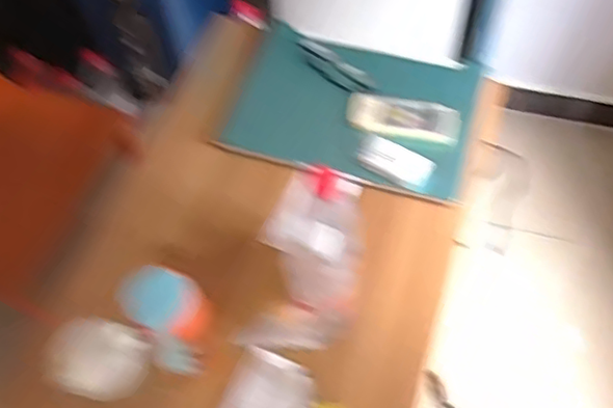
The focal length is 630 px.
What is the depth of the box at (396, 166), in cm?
86.9
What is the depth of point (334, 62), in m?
0.960
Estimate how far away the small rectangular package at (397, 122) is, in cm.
90.7
